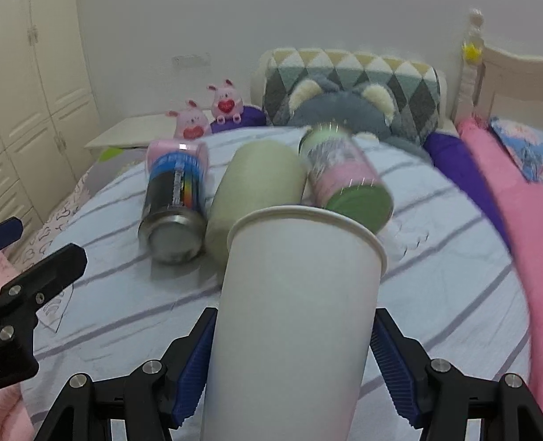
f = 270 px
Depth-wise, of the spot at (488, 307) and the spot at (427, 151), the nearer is the spot at (488, 307).
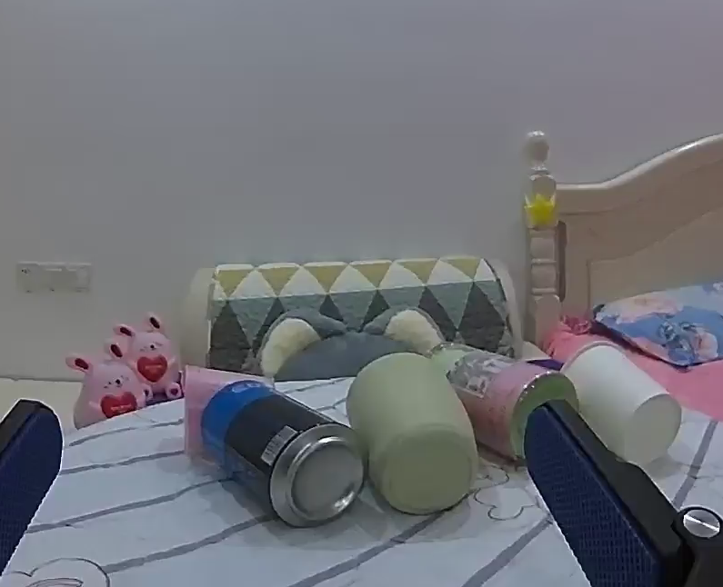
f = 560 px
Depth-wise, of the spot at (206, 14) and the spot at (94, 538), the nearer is the spot at (94, 538).
